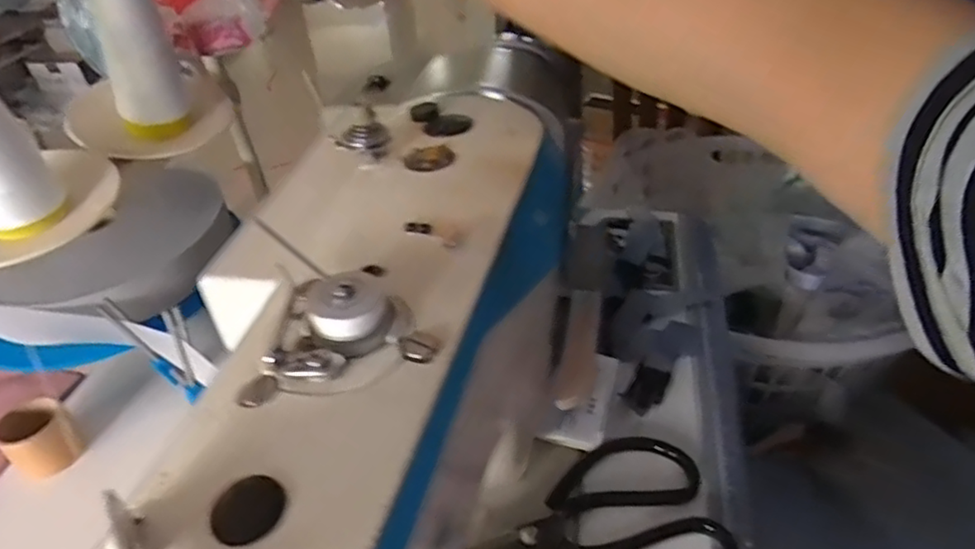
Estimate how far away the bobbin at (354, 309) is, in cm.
21.1
